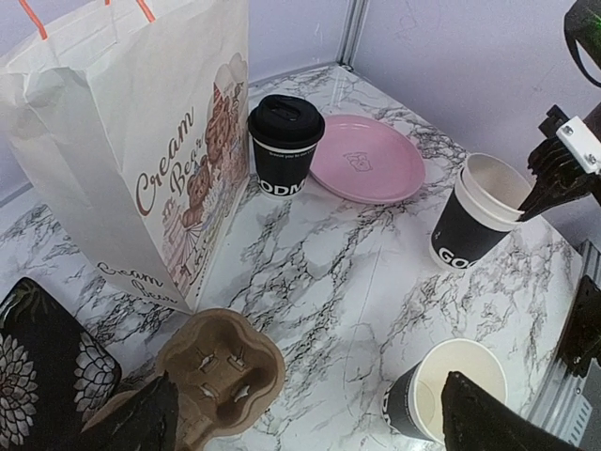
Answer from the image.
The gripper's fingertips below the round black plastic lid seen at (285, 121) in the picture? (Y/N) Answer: Y.
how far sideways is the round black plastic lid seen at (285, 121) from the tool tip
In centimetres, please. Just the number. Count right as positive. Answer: -2.5
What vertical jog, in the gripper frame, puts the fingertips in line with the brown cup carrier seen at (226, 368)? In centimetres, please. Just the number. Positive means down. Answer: 15.7
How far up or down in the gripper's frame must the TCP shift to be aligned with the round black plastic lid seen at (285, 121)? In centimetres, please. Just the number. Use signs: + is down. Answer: -5.8
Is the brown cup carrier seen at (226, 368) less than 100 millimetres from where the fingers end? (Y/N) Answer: N.
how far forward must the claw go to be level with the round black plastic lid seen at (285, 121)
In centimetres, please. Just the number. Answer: 28.8
